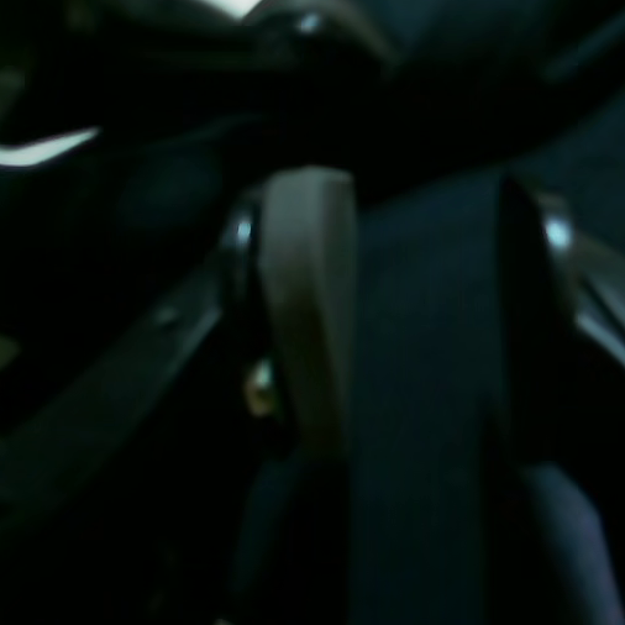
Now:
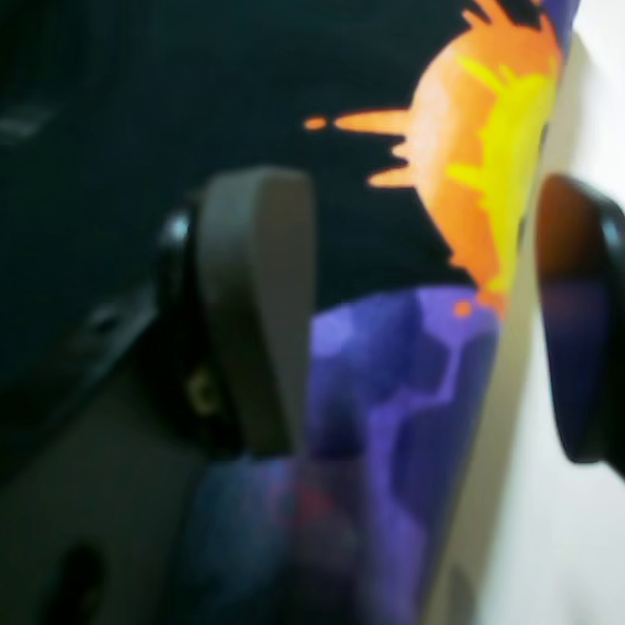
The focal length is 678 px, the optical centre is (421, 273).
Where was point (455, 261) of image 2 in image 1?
out of view
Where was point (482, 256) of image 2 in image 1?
out of view
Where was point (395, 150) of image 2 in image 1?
out of view
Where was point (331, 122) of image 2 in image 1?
out of view
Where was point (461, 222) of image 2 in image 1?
out of view
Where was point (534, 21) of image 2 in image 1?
out of view
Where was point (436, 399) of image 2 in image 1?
out of view
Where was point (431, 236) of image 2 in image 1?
out of view
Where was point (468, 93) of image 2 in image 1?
out of view
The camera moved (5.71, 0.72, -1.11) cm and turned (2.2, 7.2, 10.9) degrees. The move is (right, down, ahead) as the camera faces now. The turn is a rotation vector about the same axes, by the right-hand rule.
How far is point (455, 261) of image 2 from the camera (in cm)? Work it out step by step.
Match in image 1: out of view, so can't triangulate
Estimated depth: about 14.2 cm
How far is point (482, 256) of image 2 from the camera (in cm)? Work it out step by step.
Match in image 1: out of view, so can't triangulate
Estimated depth: about 14.5 cm
